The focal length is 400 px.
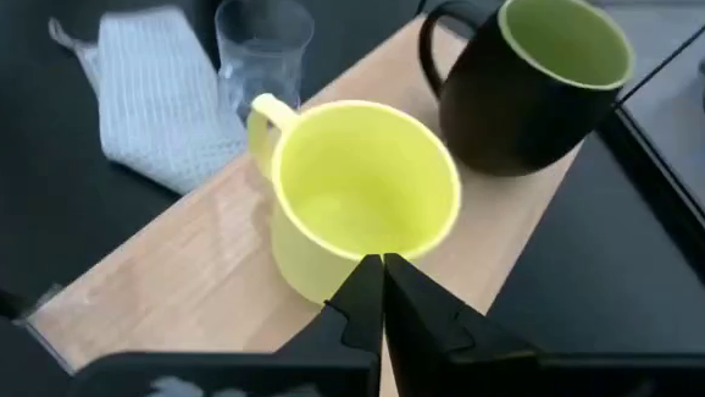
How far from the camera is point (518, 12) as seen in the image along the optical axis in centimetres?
25.7

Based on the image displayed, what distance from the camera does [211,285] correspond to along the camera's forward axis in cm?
23.0

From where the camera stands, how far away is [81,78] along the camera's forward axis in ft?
1.087

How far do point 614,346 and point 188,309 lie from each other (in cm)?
31.6

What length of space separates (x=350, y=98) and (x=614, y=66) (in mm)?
184

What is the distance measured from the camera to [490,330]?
6.4 cm

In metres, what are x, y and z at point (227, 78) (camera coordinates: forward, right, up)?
(0.306, -0.098, 0.093)

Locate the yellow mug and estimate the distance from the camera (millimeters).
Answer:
[359, 200], 255 millimeters

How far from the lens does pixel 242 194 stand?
0.264 m

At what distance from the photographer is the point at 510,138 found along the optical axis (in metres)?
0.257

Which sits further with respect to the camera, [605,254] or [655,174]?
[655,174]

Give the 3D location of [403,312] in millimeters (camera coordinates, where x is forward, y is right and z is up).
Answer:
(80, 10, -23)

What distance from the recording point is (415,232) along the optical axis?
22.4 cm

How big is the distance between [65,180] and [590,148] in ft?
1.609

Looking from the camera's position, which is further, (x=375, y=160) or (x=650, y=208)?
(x=650, y=208)

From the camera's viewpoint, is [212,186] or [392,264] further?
[212,186]

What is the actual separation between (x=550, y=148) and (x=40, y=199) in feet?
1.162

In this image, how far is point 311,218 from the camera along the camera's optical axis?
24.9 centimetres
